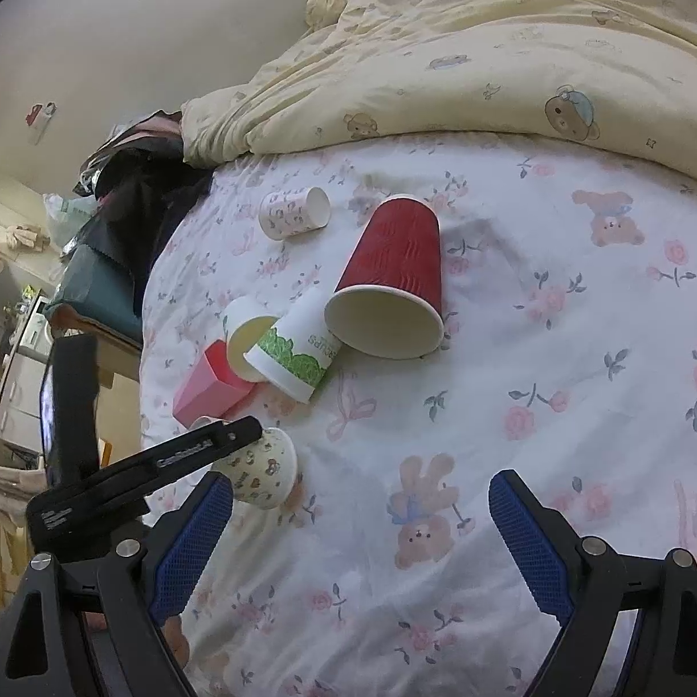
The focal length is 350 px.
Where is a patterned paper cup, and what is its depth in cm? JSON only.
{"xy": [296, 351], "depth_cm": 27.3}
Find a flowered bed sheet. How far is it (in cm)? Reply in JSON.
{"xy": [635, 348], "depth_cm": 17.2}
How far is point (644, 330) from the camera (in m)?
0.170
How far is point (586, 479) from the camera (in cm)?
16.8
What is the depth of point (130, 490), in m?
0.127
